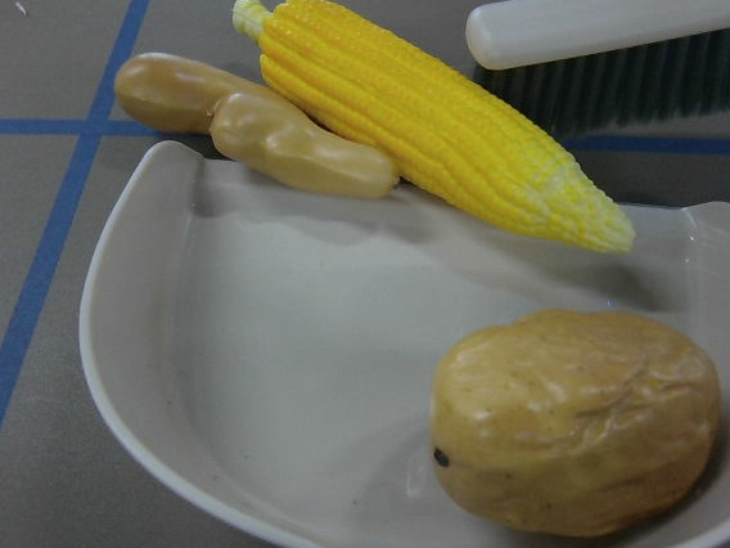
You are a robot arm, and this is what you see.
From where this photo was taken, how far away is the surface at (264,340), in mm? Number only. 226
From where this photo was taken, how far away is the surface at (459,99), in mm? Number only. 232
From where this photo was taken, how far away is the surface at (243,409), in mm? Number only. 212
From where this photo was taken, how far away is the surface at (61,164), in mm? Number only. 274
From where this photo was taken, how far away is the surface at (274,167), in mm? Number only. 247
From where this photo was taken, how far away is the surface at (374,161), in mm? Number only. 240
